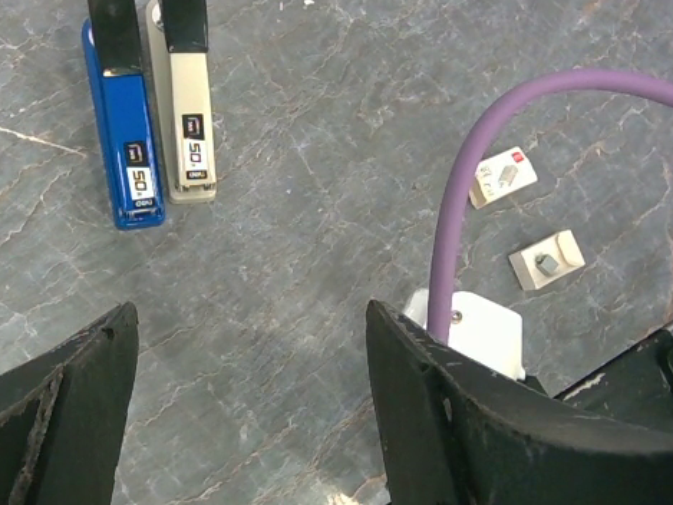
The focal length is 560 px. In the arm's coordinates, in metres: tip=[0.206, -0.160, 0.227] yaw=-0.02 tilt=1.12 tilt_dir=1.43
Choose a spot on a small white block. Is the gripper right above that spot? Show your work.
Small white block: pixel (547, 260)
Where the gripper would land: (169, 358)
Gap right in the picture ~ 0.285 m
Gap up in the picture ~ 0.075 m
Picture right, in the arm's axes = (cos(yaw), sin(yaw)) = (cos(-0.02), sin(-0.02)) = (1.000, -0.020)
Picture up, in the arm's axes = (-sin(yaw), cos(yaw)) = (0.020, 1.000)
Move = gap right * picture right + gap up * picture up = 0.285 * (1.000, -0.020) + 0.075 * (0.020, 1.000) = (0.286, 0.069) m
Target = tip + move = (0.206, -0.160) + (0.286, 0.069) = (0.492, -0.091) m
Length of the move = sqrt(0.286**2 + 0.069**2) = 0.294 m
Lined up (within 0.02 m)? 0.294 >= 0.02, so no
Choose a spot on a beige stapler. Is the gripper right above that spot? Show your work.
Beige stapler: pixel (188, 85)
Where the gripper would land: (169, 358)
Gap right in the picture ~ 0.002 m
Gap up in the picture ~ 0.162 m
Picture right, in the arm's axes = (cos(yaw), sin(yaw)) = (cos(-0.02), sin(-0.02)) = (1.000, -0.020)
Picture up, in the arm's axes = (-sin(yaw), cos(yaw)) = (0.020, 1.000)
Move = gap right * picture right + gap up * picture up = 0.002 * (1.000, -0.020) + 0.162 * (0.020, 1.000) = (0.005, 0.162) m
Target = tip + move = (0.206, -0.160) + (0.005, 0.162) = (0.211, 0.002) m
Length of the move = sqrt(0.005**2 + 0.162**2) = 0.162 m
Lined up (within 0.02 m)? 0.162 >= 0.02, so no
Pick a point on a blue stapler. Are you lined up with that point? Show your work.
Blue stapler: pixel (124, 115)
Where the gripper would land: (169, 358)
Gap right in the picture ~ -0.036 m
Gap up in the picture ~ 0.139 m
Picture right, in the arm's axes = (cos(yaw), sin(yaw)) = (cos(-0.02), sin(-0.02)) = (1.000, -0.020)
Picture up, in the arm's axes = (-sin(yaw), cos(yaw)) = (0.020, 1.000)
Move = gap right * picture right + gap up * picture up = -0.036 * (1.000, -0.020) + 0.139 * (0.020, 1.000) = (-0.033, 0.140) m
Target = tip + move = (0.206, -0.160) + (-0.033, 0.140) = (0.173, -0.020) m
Length of the move = sqrt((-0.033)**2 + 0.140**2) = 0.144 m
Lined up (within 0.02 m)? 0.144 >= 0.02, so no
